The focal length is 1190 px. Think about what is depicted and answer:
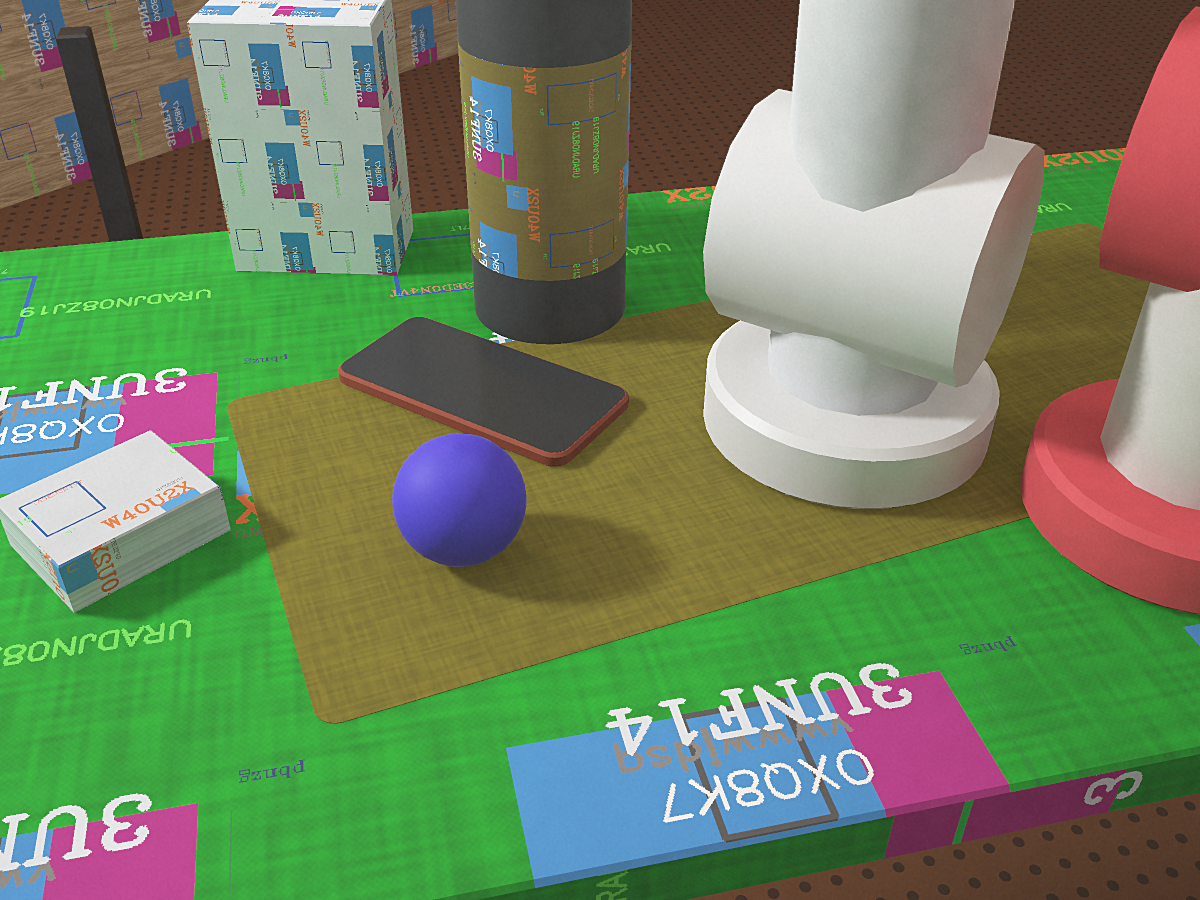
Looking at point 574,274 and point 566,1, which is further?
point 574,274

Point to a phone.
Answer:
(486, 389)

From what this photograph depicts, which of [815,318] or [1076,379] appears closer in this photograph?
[815,318]

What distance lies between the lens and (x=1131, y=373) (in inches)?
19.72

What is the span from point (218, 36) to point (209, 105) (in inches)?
1.59

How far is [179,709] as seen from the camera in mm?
450

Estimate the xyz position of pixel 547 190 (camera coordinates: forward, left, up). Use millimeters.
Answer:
(606, 27, 132)

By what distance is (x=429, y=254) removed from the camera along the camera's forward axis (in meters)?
0.746

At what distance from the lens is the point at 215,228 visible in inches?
112.21

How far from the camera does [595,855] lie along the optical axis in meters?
0.401

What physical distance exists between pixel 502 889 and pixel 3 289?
511mm

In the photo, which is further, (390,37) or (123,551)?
(390,37)

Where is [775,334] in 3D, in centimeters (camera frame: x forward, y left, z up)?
(56.1, -8.3, 5.5)

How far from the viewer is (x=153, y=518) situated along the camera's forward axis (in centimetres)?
49.9

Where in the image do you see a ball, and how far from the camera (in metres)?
(459, 500), 0.478 metres

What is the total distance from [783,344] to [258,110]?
32.9 centimetres

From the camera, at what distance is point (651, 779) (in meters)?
0.426

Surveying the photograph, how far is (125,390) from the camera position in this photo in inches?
24.49

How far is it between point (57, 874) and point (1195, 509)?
45.5 centimetres
